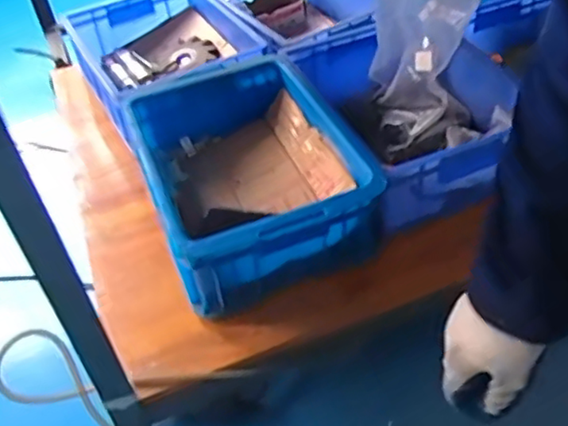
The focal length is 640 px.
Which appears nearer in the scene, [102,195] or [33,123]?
[102,195]

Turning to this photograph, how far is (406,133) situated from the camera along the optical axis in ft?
3.558

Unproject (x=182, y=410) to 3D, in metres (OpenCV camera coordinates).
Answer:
(-0.135, 0.261, 0.870)

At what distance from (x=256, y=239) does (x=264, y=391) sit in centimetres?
28.9

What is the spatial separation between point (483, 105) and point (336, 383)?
0.544m

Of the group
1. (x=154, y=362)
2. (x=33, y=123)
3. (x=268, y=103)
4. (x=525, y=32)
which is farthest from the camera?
(x=33, y=123)

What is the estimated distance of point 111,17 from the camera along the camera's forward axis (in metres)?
1.384

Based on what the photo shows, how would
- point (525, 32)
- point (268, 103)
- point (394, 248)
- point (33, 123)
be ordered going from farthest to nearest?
point (33, 123) > point (525, 32) > point (268, 103) > point (394, 248)

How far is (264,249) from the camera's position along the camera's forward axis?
83.7cm

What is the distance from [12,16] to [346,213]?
0.947 metres

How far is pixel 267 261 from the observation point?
2.835 feet

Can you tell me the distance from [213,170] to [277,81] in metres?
0.211

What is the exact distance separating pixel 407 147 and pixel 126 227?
491 mm

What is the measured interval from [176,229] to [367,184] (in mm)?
261

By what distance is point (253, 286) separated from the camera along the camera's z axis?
0.908m

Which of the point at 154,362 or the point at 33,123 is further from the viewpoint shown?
the point at 33,123

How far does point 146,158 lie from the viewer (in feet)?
3.157

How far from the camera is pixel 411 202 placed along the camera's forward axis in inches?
36.66

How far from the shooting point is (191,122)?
3.679 ft

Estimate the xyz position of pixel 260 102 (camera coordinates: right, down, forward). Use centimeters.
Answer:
(-4.4, -20.4, 115.9)

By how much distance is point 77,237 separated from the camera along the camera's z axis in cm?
161.6

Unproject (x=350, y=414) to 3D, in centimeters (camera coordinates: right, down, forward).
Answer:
(9.6, 28.6, 93.1)

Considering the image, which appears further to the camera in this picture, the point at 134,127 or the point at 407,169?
the point at 134,127
